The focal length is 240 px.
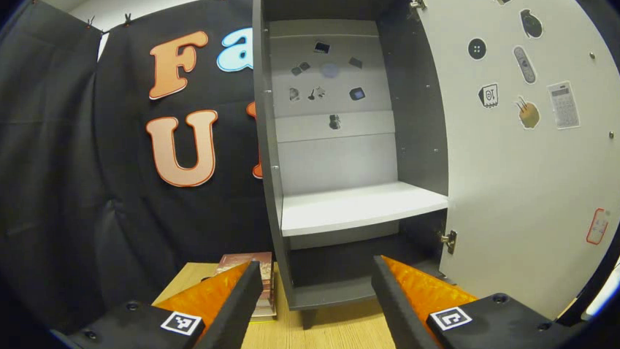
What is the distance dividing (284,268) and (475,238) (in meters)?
0.380

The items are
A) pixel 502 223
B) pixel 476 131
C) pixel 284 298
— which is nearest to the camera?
pixel 502 223

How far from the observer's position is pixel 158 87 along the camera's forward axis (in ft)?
2.644

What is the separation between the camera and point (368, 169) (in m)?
0.749

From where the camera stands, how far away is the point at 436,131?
50.4 cm

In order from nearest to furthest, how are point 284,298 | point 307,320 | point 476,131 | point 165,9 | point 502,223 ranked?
point 502,223, point 476,131, point 307,320, point 284,298, point 165,9

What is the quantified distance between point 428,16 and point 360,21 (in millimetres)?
386

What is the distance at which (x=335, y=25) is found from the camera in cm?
67.0

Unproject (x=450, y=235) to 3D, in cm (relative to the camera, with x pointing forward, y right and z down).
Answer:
(44.5, 31.2, 16.1)

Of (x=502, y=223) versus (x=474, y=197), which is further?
(x=474, y=197)

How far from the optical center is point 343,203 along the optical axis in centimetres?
56.3

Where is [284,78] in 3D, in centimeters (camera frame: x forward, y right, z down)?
(68.6, -8.3, -34.2)

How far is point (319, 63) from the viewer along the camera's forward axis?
691 mm

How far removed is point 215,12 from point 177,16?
0.210 metres

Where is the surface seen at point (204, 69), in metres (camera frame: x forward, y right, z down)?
(0.831, -0.452, -0.490)

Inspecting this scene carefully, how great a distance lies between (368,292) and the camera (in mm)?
471

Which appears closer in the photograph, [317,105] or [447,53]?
[447,53]

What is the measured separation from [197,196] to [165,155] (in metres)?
0.240

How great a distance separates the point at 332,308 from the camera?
0.587 m

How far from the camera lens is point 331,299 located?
0.463m

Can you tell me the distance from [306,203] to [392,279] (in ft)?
1.587

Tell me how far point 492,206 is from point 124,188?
126.1 centimetres

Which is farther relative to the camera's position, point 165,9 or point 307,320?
point 165,9
